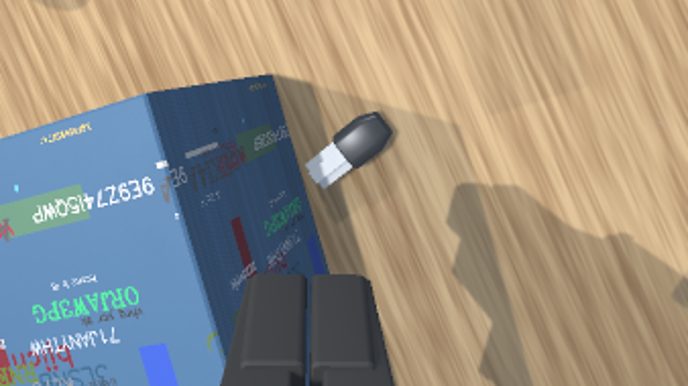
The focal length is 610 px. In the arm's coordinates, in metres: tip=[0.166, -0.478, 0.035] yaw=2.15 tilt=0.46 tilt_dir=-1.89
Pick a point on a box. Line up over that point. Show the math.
Box: pixel (13, 339)
Spot straight below the gripper: (403, 175)
Gap right in the image ≈ -0.097 m
Gap up in the image ≈ -0.037 m
Image right, in the arm's axes = (cos(yaw), sin(yaw)) = (cos(2.15), sin(2.15)) = (-0.547, 0.837)
Image up, in the arm's axes = (-sin(yaw), cos(yaw)) = (-0.837, -0.547)
Move = gap right · image right + gap up · image up = -0.097 · (-0.547, 0.837) + (-0.037) · (-0.837, -0.547) = (0.084, -0.061) m
Target = tip + move = (0.166, -0.478) + (0.084, -0.061) = (0.250, -0.539) m
Length of the move = √(0.084² + (-0.061)²) = 0.104 m
Lined up before moving (within 0.02 m)? 0.104 ≥ 0.02, so no
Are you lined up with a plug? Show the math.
Plug: pixel (351, 149)
Spot straight below the gripper: (403, 175)
Gap right in the image ≈ -0.018 m
Gap up in the image ≈ 0.011 m
Image right, in the arm's axes = (cos(yaw), sin(yaw)) = (cos(2.15), sin(2.15)) = (-0.547, 0.837)
Image up, in the arm's axes = (-sin(yaw), cos(yaw)) = (-0.837, -0.547)
Move = gap right · image right + gap up · image up = -0.018 · (-0.547, 0.837) + 0.011 · (-0.837, -0.547) = (0.001, -0.021) m
Target = tip + move = (0.166, -0.478) + (0.001, -0.021) = (0.167, -0.499) m
Length of the move = √(0.001² + (-0.021)²) = 0.021 m
Lined up (within 0.02 m)? 0.021 ≥ 0.02, so no
